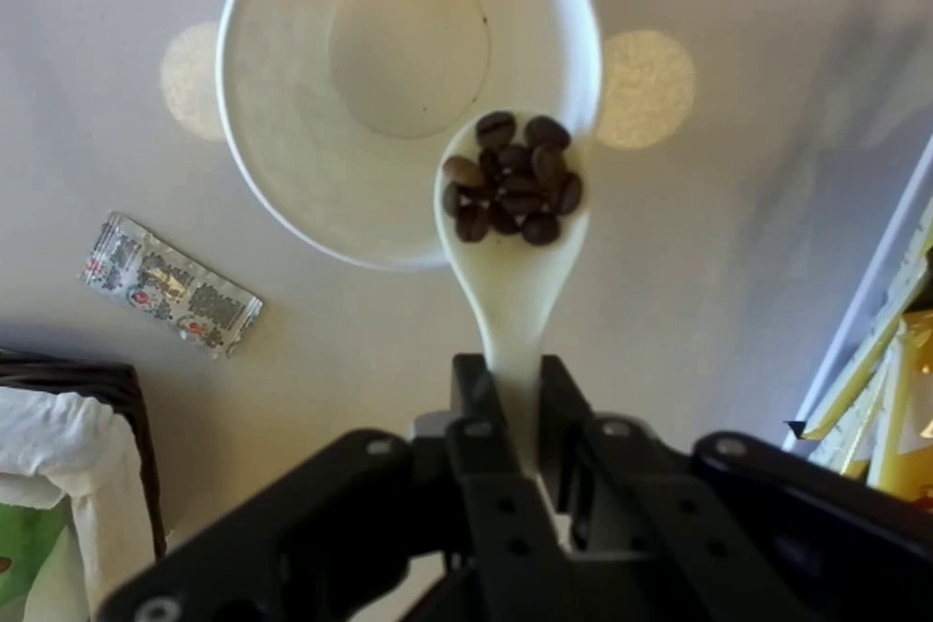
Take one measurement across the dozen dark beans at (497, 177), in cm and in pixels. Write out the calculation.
Physical span ≈ 3.2 cm
Edges: (444, 175), (583, 182)
Span in the image = √((583 − 444)² + (182 − 175)²) = 139 px
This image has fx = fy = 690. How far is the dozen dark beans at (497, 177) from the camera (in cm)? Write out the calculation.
Depth = focal length × physical span ÷ span in the image = 690 × 3.2 ÷ 139 = 15.9 cm
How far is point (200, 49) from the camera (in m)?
0.26
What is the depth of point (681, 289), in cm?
30.1
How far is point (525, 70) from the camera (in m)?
0.24
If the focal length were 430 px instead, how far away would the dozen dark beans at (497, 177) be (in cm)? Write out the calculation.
Depth = focal length × physical span ÷ span in the image = 430 × 3.2 ÷ 139 = 9.9 cm
